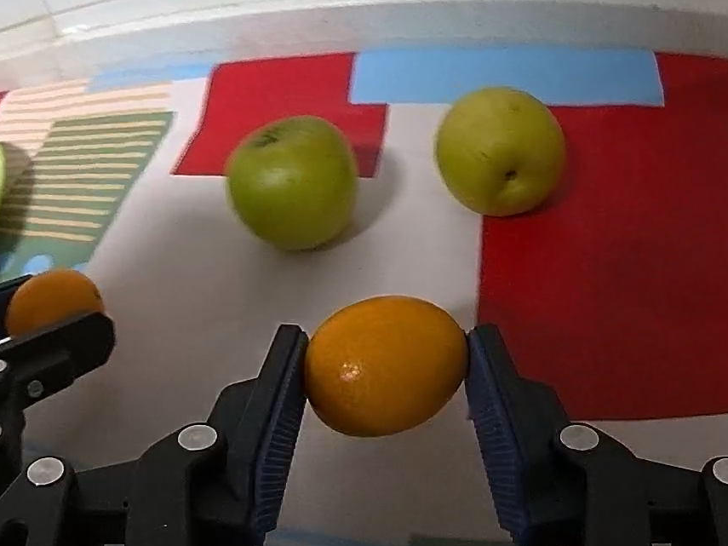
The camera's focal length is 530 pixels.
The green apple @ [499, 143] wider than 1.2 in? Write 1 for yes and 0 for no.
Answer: 1
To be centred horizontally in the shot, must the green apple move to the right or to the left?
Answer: left
